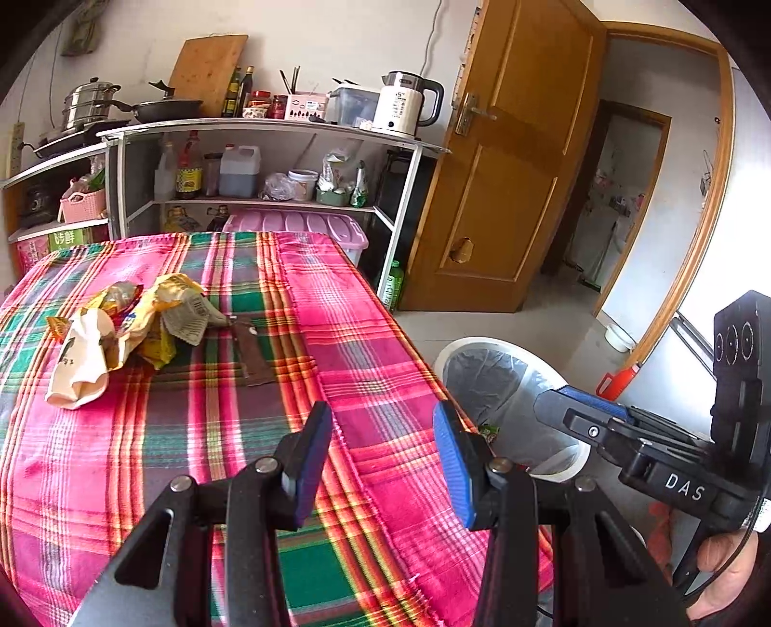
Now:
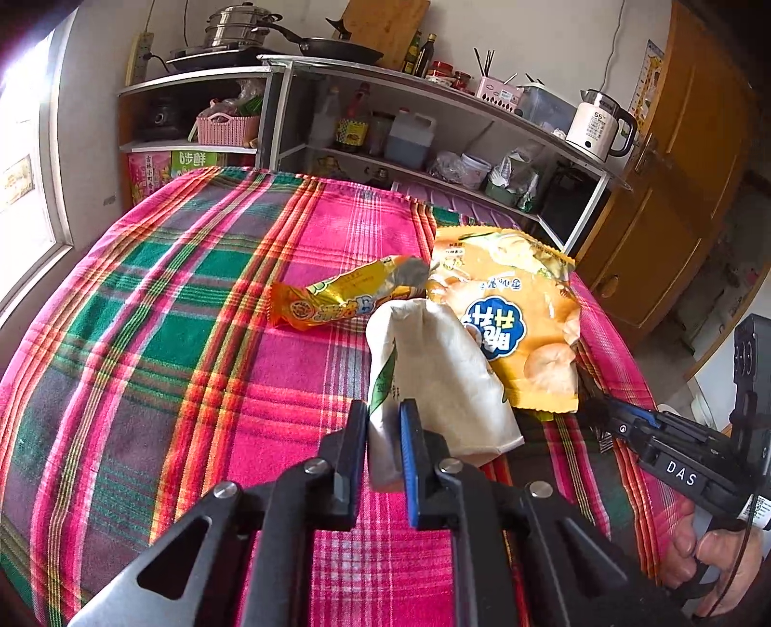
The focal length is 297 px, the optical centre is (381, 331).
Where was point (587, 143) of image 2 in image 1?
[390, 124]
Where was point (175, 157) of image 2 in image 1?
[52, 239]
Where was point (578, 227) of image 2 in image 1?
[402, 206]
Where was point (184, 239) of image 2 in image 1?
[32, 308]
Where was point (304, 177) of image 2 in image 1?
[107, 243]
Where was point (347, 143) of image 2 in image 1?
[185, 190]
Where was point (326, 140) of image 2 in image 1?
[169, 193]
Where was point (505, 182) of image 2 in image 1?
[330, 185]
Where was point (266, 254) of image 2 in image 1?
[66, 306]
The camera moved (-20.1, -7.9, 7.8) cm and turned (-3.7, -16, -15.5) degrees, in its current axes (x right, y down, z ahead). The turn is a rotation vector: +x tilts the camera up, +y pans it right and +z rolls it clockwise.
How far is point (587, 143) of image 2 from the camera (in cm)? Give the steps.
Same point in image 1: (390, 124)
Lens distortion: too large to triangulate
Estimated depth ≈ 57.9 cm
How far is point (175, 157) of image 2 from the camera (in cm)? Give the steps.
Same point in image 1: (52, 239)
Lens distortion: too large to triangulate
Estimated depth ≈ 73.4 cm
